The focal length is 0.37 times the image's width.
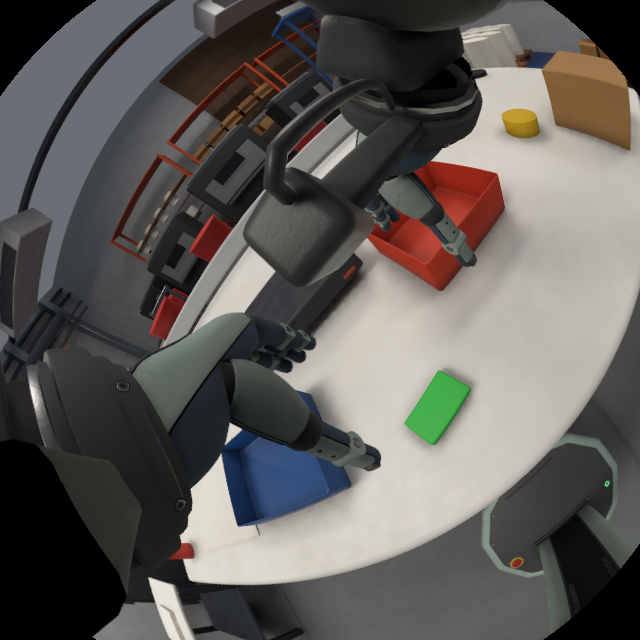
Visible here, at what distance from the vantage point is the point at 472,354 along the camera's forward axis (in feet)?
0.90

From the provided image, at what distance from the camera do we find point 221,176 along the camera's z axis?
141.14 inches

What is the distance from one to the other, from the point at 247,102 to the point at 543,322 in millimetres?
6169

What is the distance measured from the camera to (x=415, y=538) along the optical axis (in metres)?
0.20

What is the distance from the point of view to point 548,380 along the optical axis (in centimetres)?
18.6

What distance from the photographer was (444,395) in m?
0.27

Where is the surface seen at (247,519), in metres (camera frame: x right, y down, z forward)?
(-0.157, 0.433, 0.364)

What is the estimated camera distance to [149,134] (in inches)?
143.88

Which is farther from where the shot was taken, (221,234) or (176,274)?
(176,274)

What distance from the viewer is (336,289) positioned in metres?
0.46

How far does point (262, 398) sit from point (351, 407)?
13.00 inches

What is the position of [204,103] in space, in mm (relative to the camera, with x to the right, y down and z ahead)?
(-2597, -4869, 3218)

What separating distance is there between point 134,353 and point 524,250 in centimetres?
817.3

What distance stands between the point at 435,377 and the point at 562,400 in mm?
184

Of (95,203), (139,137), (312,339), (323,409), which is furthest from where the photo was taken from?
(95,203)

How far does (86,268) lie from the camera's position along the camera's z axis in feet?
15.27

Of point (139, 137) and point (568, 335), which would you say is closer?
point (568, 335)

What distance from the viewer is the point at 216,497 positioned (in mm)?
501

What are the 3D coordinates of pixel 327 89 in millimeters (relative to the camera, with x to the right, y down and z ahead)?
(149, -4591, 3079)

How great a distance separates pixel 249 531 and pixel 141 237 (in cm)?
755.6

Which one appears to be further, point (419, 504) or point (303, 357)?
point (419, 504)

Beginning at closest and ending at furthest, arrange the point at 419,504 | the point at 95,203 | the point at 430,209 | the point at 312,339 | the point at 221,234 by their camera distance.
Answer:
the point at 430,209 → the point at 312,339 → the point at 419,504 → the point at 221,234 → the point at 95,203

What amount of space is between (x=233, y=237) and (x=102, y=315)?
839.5 cm
